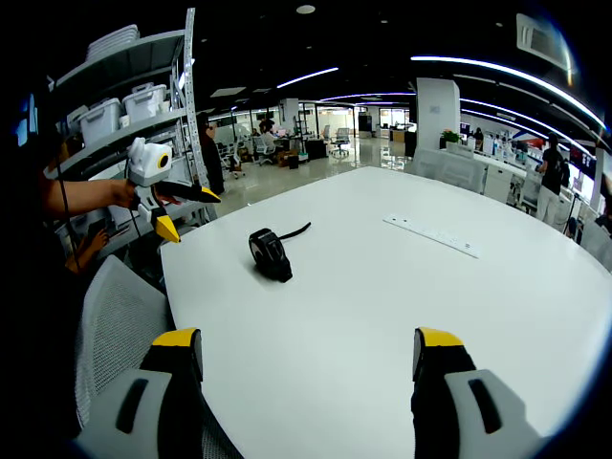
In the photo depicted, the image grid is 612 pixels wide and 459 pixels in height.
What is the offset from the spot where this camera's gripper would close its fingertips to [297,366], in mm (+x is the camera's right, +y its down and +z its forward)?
(-20, 116, 108)

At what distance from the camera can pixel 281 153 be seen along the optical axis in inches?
179.12

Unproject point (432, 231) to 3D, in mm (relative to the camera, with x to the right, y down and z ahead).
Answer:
(339, -11, 486)

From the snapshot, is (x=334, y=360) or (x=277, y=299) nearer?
(x=334, y=360)

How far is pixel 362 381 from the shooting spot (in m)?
0.205

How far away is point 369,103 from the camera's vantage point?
512.6 cm

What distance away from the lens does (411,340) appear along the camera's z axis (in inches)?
9.57

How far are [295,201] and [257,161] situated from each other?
4.916m

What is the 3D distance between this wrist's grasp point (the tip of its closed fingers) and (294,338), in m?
0.177

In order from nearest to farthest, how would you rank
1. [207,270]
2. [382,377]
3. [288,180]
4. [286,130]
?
[382,377] → [207,270] → [288,180] → [286,130]

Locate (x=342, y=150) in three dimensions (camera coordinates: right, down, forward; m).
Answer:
(0.919, -2.389, 5.265)

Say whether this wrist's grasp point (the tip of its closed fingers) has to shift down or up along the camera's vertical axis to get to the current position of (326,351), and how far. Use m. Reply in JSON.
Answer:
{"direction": "down", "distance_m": 0.101}

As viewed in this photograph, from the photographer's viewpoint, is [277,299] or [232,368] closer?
[232,368]

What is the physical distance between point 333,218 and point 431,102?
17.769 ft

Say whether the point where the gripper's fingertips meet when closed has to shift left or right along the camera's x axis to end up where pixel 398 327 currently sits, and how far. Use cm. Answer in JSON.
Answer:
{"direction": "right", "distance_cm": 13.2}

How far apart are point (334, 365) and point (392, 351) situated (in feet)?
0.279

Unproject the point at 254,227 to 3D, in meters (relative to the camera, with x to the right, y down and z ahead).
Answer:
(-0.165, -0.026, 0.591)

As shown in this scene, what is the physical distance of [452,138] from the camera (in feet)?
8.127

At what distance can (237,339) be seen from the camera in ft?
0.895

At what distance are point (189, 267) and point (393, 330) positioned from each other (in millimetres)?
469

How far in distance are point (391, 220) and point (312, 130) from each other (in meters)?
5.934

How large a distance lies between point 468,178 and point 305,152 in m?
4.473

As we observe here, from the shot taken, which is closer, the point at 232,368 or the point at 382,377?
the point at 382,377

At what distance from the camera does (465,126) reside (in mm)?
4040

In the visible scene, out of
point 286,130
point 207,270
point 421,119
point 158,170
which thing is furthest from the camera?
point 286,130

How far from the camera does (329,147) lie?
541.3 centimetres

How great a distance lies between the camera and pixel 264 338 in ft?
0.909
